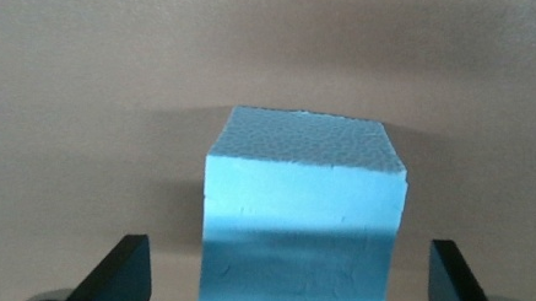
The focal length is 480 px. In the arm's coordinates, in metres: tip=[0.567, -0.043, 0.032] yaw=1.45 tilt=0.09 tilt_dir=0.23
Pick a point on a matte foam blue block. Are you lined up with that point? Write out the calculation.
Matte foam blue block: pixel (298, 235)
Going straight down, the gripper lands at: (290, 267)
Offset right in the picture ≈ 0.004 m
Offset up in the picture ≈ 0.024 m
Picture right, in the arm's axes = (cos(yaw), sin(yaw)) = (cos(1.45), sin(1.45)) = (0.121, 0.993)
Picture up, in the arm's axes = (-sin(yaw), cos(yaw)) = (-0.993, 0.121)
Move = offset right × picture right + offset up × picture up = 0.004 × (0.121, 0.993) + 0.024 × (-0.993, 0.121) = (-0.023, 0.007) m
Goal = tip + move = (0.567, -0.043) + (-0.023, 0.007) = (0.544, -0.036) m
Length of the move = √((-0.023)² + 0.007²) = 0.024 m
Lined up (within 0.02 m)? 0.024 ≥ 0.02, so no
